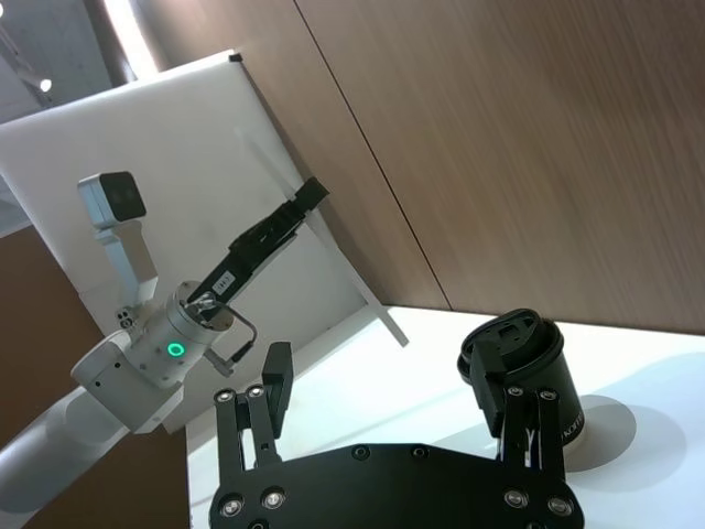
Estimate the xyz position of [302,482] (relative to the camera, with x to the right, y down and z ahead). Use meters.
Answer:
(-0.014, 0.057, 0.113)

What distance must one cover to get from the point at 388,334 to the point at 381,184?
27.8 cm

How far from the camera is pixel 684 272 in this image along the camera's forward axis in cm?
38.6

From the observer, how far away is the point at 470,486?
110 mm

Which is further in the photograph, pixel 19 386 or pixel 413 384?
pixel 19 386

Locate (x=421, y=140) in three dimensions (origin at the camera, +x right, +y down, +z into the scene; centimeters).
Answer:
(9.3, -17.3, 60.3)

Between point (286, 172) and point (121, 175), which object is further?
point (286, 172)

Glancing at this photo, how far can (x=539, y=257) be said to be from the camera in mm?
529

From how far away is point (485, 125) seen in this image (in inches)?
19.39

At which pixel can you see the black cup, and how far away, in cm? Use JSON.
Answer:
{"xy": [524, 368], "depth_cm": 32.5}

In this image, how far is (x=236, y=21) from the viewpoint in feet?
2.980

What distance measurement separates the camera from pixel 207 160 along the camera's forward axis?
0.940 m

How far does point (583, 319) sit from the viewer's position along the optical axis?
1.701 feet

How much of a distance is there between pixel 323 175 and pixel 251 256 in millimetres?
658

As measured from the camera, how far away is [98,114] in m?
0.845

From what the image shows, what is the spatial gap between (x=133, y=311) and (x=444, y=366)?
0.400 metres

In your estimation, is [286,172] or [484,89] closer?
[484,89]

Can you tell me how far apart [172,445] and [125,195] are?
74.4 cm
